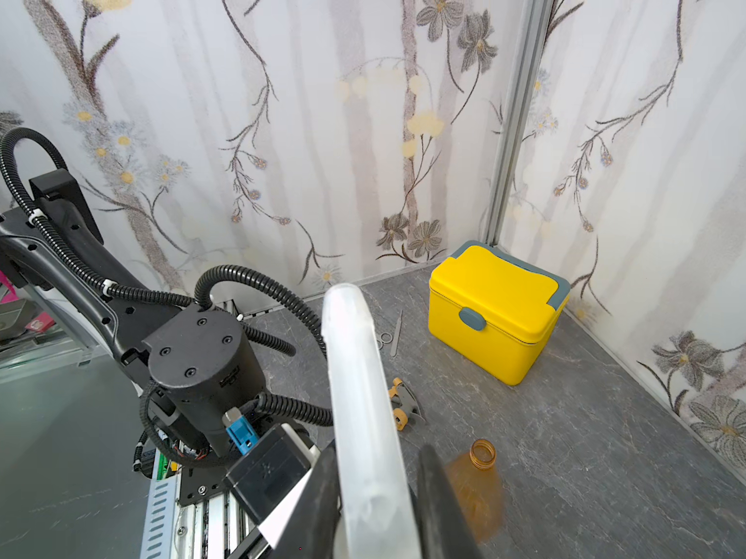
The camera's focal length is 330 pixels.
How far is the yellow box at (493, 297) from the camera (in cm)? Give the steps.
Actual size: about 20.0 cm
Opposite edges: (466, 356), (513, 257)
Apparent size = sqrt((513 - 466)^2 + (356 - 257)^2) = 110 px
Distance from the camera = focal length * actual size / apparent size = 330 * 20.0 / 110 = 60.0 cm
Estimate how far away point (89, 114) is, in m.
0.535
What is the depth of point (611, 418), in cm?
56.2
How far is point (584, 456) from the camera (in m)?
0.524
